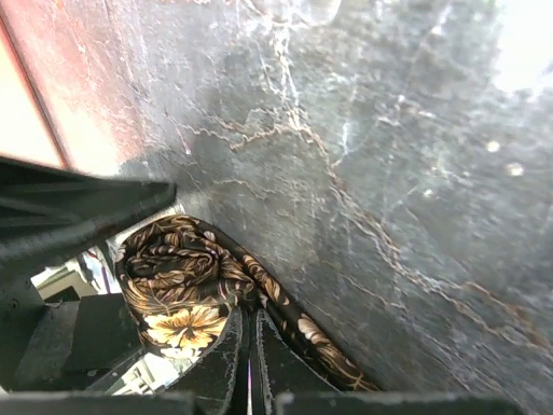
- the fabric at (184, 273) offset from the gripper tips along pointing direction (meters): 0.007
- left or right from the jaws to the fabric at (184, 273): left
